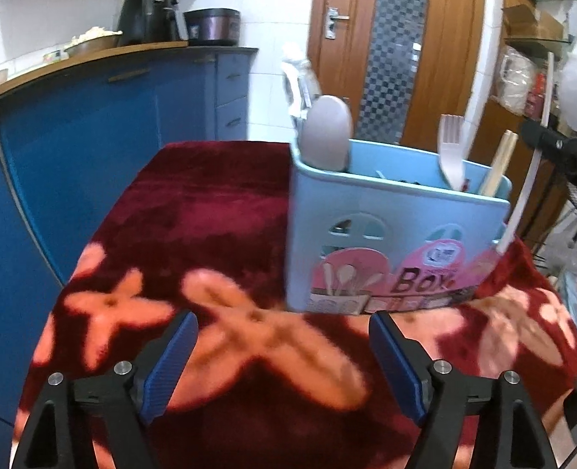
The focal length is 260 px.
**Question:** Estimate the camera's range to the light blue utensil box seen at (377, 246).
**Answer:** About 0.148 m.

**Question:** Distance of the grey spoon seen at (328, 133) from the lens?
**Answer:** About 0.112 m.

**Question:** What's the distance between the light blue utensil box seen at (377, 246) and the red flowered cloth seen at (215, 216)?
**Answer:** About 0.175 m.

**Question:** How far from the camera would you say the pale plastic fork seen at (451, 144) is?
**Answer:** About 0.170 m.

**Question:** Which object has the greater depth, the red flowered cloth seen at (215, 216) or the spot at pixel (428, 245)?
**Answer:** The red flowered cloth seen at (215, 216).

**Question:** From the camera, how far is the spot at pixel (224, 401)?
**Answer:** About 0.128 m.

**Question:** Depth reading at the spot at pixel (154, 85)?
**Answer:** About 0.580 m.

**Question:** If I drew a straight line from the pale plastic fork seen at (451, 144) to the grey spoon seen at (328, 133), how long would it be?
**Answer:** About 0.127 m.

